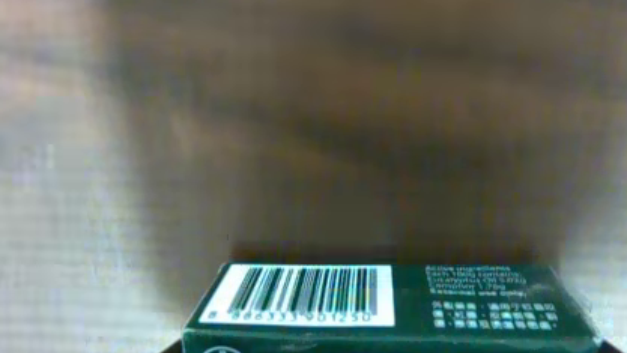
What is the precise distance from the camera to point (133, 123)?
0.089 m

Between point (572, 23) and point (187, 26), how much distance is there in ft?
0.203

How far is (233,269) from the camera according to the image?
0.087m

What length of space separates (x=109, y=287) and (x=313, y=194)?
46 millimetres

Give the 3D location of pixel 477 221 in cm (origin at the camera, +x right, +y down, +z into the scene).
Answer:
(3.1, 0.8, 8.9)

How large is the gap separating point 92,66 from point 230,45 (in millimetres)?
24

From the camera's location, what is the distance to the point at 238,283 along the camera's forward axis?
0.083 meters

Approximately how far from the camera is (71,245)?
0.100 metres

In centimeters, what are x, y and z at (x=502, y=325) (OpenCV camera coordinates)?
(2.8, 2.2, 6.9)

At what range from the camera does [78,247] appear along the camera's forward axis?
100 millimetres

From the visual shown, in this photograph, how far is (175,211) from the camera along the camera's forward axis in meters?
0.095

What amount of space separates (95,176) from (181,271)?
2.4cm

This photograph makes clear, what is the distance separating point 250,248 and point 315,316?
27mm

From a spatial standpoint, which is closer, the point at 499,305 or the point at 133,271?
the point at 499,305

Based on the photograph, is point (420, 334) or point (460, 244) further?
point (460, 244)

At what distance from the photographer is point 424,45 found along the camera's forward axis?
0.078 meters

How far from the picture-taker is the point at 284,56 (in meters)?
0.081

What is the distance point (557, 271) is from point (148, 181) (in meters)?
0.080

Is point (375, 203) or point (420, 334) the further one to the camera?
point (375, 203)

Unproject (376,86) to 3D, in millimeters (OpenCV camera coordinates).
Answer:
(11, -15, 81)

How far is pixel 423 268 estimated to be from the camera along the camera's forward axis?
0.085m
